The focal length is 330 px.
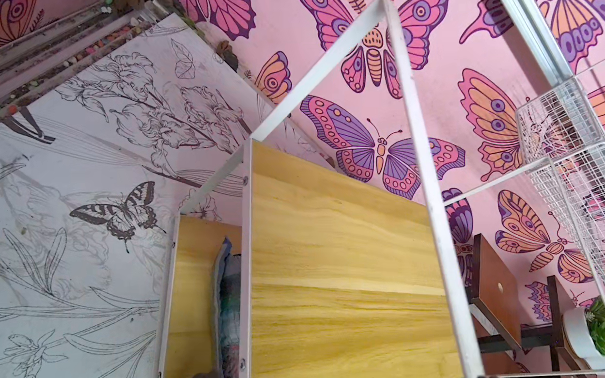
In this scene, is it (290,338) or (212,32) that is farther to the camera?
(212,32)

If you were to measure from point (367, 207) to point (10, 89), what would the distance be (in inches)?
15.94

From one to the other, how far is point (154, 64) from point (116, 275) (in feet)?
0.941

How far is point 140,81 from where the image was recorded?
49.2cm

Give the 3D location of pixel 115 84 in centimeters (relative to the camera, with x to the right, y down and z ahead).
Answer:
(-23.5, -12.4, 46.8)

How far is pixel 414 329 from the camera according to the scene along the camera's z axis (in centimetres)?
30.7

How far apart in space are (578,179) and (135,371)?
2.335 ft

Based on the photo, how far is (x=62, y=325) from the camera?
0.340 metres

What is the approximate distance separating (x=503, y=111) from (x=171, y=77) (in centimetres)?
51.7

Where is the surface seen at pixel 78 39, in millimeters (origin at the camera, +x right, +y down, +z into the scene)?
(-285, -182, 486)

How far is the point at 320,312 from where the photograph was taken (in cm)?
25.1

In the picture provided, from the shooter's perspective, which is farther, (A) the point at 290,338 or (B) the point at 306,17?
(B) the point at 306,17

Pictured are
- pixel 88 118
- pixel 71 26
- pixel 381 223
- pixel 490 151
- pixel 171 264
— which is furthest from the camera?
pixel 490 151

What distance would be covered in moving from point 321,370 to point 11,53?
48.9cm

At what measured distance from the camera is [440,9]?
1.479ft

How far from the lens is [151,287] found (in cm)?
39.6

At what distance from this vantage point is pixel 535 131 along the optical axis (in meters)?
0.488

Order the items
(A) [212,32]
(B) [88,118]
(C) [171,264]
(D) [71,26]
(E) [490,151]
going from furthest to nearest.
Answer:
(A) [212,32]
(E) [490,151]
(D) [71,26]
(B) [88,118]
(C) [171,264]

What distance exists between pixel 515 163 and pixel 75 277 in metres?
0.650

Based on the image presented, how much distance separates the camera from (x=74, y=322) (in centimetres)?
34.6

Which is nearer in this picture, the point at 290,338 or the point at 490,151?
the point at 290,338

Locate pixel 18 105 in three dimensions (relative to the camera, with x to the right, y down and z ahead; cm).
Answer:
(-29.5, -8.1, 39.9)

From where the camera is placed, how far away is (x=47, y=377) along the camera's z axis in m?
0.319
